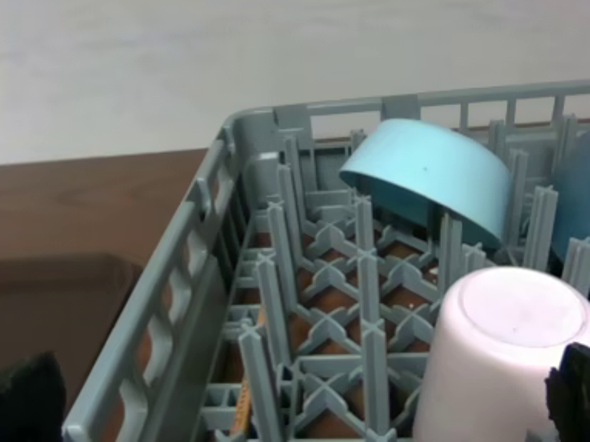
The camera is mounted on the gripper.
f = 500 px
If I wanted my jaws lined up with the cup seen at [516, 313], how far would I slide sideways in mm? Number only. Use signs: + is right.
+81

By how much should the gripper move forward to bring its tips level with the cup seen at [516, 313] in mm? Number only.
82

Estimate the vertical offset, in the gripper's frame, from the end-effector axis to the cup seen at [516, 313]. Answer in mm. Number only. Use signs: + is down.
+42

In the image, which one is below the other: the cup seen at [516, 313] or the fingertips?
the fingertips

